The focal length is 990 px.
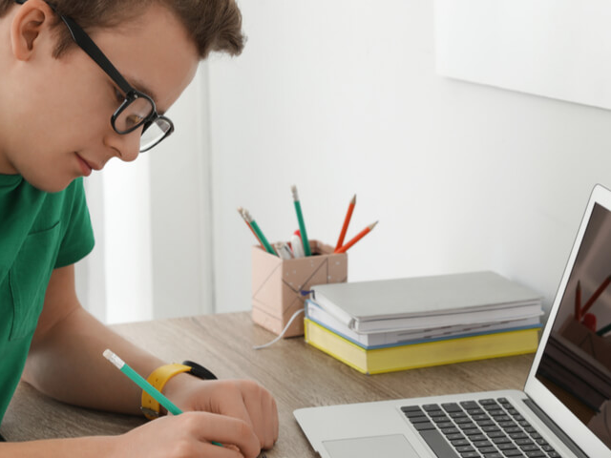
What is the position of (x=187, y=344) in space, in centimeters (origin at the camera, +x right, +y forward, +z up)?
(-15, 126, -15)

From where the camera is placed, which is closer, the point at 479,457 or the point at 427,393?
the point at 479,457

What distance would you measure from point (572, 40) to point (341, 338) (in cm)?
43

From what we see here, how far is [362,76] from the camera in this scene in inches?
63.8

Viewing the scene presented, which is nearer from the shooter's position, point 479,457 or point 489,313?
point 479,457

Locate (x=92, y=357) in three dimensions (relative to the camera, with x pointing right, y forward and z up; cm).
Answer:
(-23, 108, -14)

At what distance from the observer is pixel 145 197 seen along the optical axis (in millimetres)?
2303

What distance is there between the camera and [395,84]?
1.52 metres

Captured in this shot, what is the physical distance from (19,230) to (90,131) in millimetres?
167

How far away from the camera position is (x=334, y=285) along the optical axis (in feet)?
4.11

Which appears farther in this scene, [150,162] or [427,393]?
[150,162]

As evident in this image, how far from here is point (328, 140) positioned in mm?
1767

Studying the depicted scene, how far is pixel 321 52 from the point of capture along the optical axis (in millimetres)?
1760

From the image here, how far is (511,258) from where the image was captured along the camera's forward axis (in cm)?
127

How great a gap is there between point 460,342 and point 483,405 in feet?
0.54

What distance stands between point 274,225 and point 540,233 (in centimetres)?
89

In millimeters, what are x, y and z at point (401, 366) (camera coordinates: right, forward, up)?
(112, 1150, -161)

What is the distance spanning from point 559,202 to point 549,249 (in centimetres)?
6

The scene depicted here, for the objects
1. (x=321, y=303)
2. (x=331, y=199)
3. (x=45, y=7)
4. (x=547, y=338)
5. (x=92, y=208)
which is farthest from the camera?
(x=92, y=208)

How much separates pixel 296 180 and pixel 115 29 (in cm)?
110

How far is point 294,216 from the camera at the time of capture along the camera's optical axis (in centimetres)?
192

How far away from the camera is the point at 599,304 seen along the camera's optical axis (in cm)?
93

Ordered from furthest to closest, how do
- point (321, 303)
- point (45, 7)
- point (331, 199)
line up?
point (331, 199) > point (321, 303) > point (45, 7)
